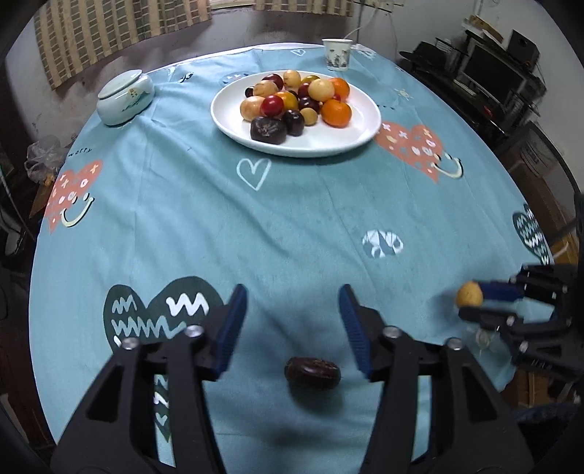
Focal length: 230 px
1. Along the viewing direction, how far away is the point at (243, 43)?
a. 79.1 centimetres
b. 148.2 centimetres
a
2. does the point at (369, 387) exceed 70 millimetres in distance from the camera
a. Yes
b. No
a
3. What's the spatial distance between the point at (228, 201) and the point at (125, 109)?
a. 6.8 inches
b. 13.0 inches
b
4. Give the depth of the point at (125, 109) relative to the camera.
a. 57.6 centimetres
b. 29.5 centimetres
b
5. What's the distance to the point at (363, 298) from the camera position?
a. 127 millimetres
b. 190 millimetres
b
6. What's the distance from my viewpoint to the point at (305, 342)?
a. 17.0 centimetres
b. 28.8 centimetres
a
